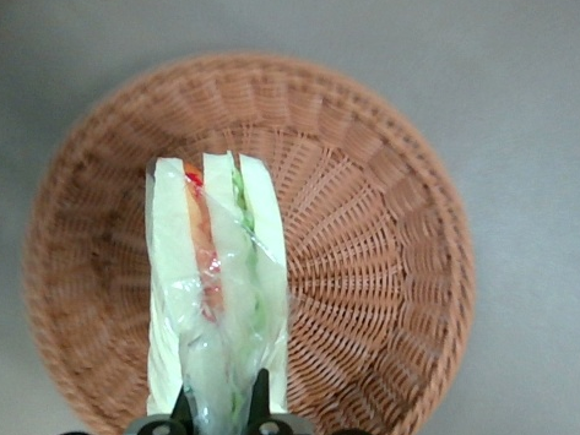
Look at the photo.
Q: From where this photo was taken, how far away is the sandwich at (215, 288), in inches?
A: 6.4in
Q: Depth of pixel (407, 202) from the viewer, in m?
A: 0.313m
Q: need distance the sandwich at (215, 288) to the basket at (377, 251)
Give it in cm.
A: 19.2cm
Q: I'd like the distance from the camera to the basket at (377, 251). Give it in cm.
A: 33.4cm
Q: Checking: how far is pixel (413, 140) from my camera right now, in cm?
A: 28.5cm
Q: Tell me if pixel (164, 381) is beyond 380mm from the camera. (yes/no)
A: no
